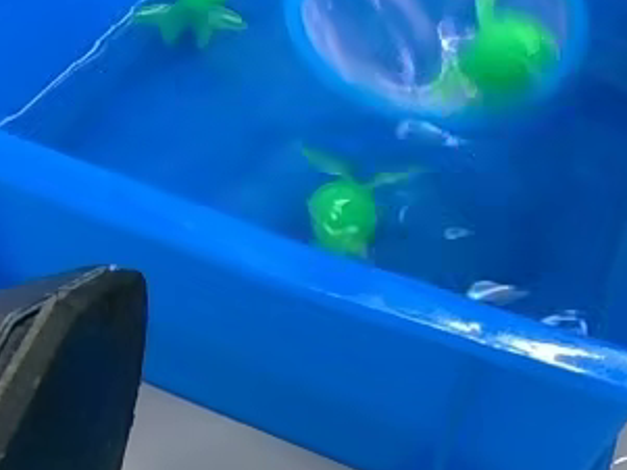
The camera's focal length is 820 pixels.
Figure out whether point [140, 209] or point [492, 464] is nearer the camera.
Point [140, 209]
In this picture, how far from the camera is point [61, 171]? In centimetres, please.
16.2 centimetres
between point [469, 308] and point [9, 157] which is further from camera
Point [9, 157]
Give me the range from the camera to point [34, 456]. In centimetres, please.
6.3 centimetres
